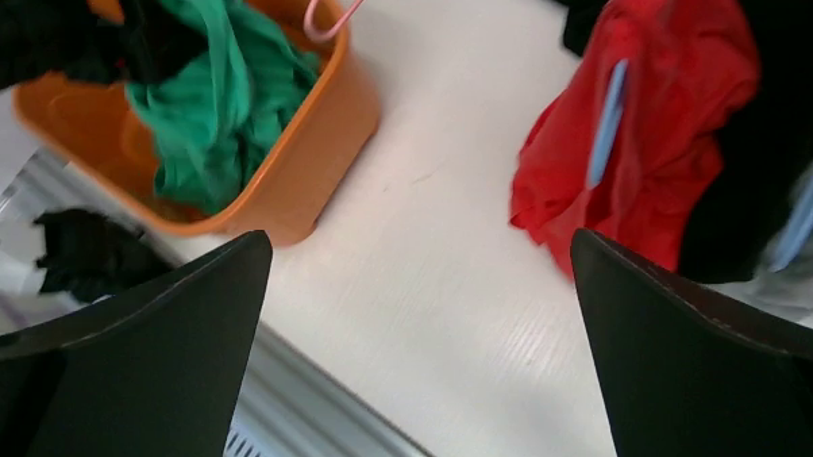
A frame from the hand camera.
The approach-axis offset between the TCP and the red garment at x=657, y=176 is 227 millimeters.
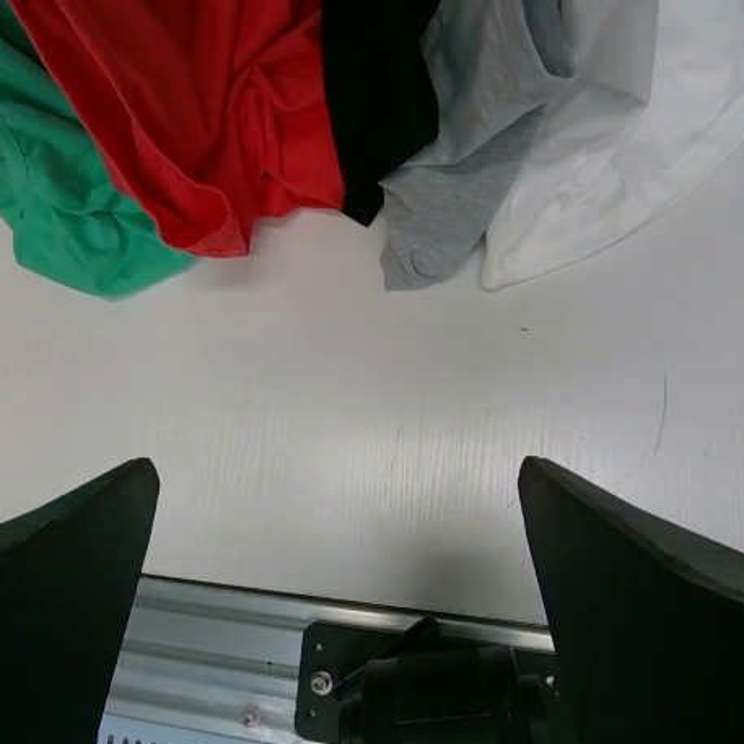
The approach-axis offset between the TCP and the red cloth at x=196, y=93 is 301 millimeters.
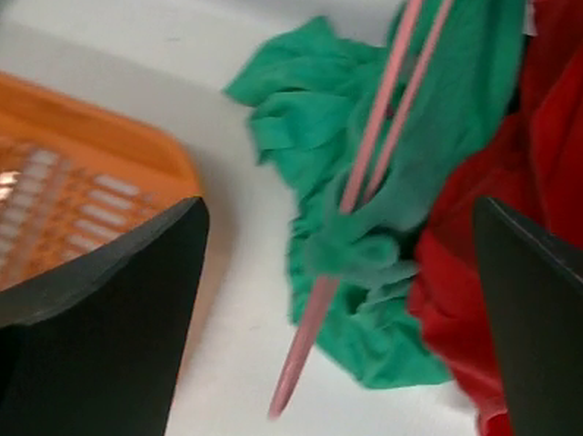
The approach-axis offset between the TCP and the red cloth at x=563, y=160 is 176 millimeters.
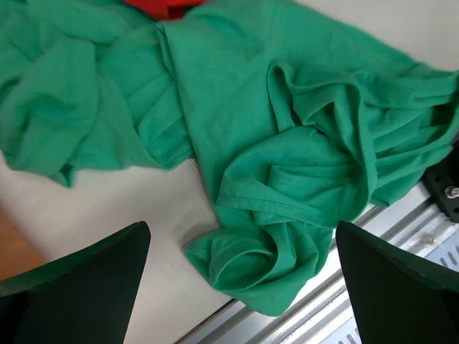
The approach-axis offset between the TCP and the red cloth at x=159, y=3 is 198 millimeters.
